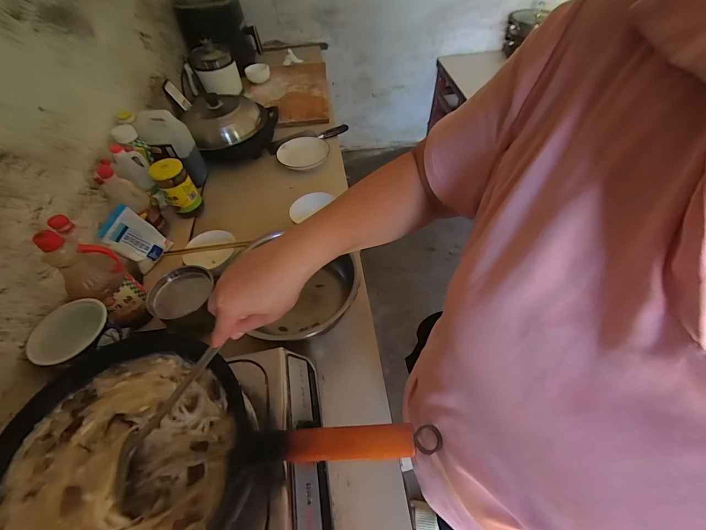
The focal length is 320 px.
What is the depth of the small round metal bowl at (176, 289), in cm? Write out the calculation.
Endpoints: (148, 308), (212, 276)
Physical size ≈ 15.5 cm
Size in the image = √((212 − 148)² + (308 − 276)²) = 72 px
Distance = focal length × physical size ÷ size in the image = 320 × 15.5 ÷ 72 = 68.9 cm
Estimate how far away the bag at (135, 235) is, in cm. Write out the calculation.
Endpoints: (106, 218), (160, 259)
Physical size ≈ 16.6 cm
Size in the image = √((160 − 106)² + (259 − 218)²) = 68 px
Distance = focal length × physical size ÷ size in the image = 320 × 16.6 ÷ 68 = 78.1 cm
